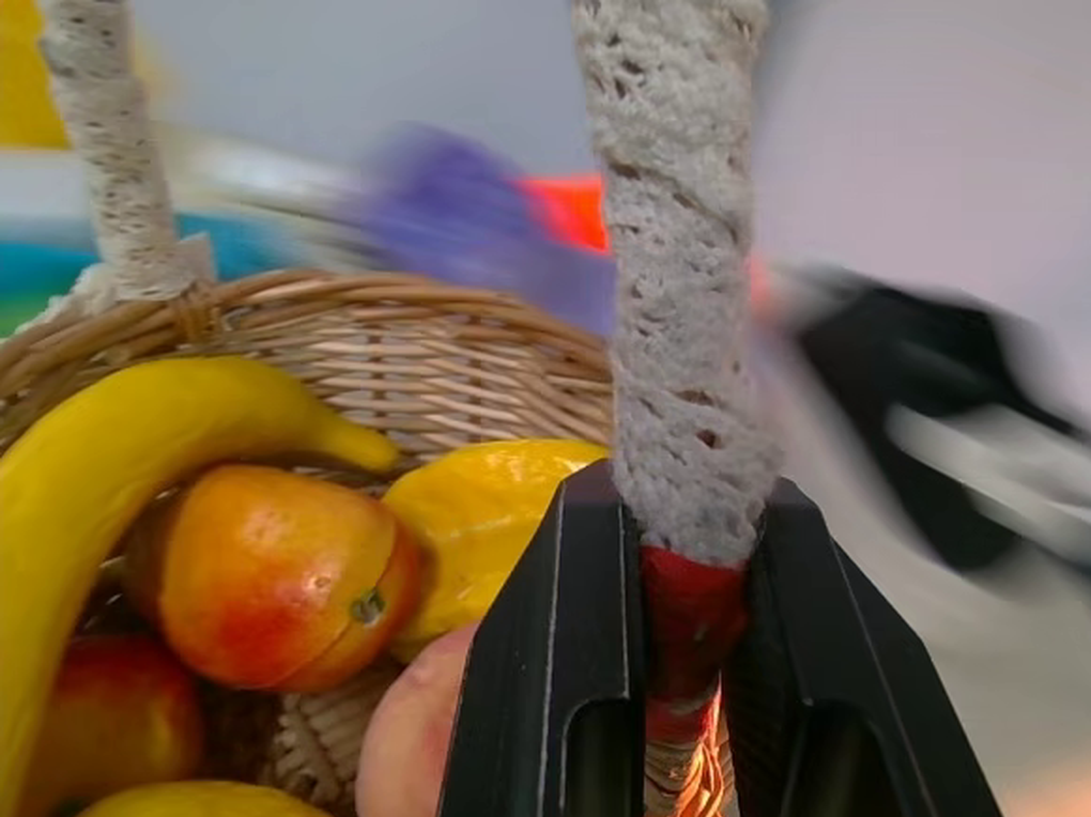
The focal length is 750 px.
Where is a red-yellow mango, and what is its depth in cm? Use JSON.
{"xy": [275, 573], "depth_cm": 18.0}
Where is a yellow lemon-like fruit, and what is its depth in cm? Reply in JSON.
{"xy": [477, 515], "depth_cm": 21.4}
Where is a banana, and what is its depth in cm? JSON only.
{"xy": [113, 451], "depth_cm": 17.0}
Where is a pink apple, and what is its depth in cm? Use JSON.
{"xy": [404, 754], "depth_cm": 15.0}
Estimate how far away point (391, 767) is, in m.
0.15
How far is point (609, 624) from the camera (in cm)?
6.2
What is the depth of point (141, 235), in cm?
20.0
